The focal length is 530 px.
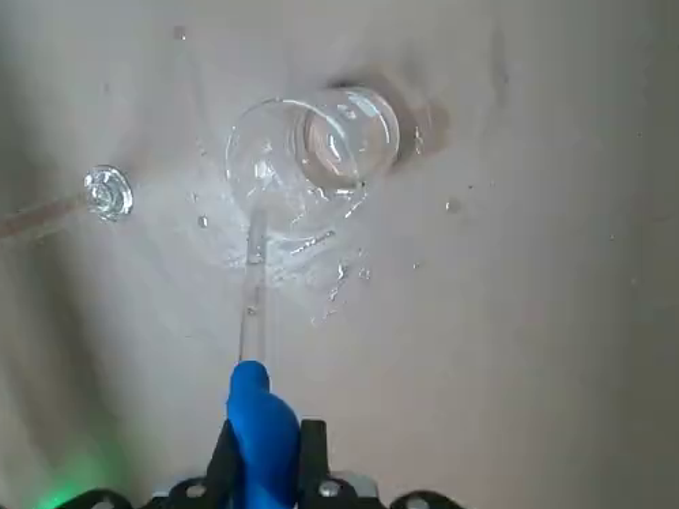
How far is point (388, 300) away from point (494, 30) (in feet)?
0.765

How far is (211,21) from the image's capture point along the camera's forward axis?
438 millimetres

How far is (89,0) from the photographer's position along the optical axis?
0.469 meters

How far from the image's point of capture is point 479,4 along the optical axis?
14.56 inches

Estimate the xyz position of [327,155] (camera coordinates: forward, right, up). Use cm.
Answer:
(44.6, -1.1, 8.3)

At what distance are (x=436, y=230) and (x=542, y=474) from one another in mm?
253

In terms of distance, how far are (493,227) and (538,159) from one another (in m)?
0.061

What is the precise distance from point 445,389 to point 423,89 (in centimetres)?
27.0

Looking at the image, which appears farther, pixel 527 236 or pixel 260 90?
pixel 260 90

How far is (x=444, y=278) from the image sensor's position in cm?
45.4

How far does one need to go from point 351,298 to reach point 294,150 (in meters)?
0.145

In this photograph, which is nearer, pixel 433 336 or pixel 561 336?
pixel 561 336

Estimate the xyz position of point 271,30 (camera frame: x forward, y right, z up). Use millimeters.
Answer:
(424, -55, 181)

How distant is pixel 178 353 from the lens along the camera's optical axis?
59.8 centimetres

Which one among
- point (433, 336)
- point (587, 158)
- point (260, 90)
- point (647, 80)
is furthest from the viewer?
point (433, 336)

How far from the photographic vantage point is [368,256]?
471 mm

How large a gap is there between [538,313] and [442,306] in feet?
0.251

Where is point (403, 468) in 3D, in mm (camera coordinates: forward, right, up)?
(548, 66, -222)

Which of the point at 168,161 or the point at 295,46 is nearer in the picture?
the point at 295,46

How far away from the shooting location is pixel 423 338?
48.3 cm

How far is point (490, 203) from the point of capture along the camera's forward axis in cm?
41.8

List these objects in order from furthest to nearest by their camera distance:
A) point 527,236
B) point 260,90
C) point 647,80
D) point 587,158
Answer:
point 260,90 > point 527,236 > point 587,158 > point 647,80

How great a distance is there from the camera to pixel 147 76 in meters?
0.478
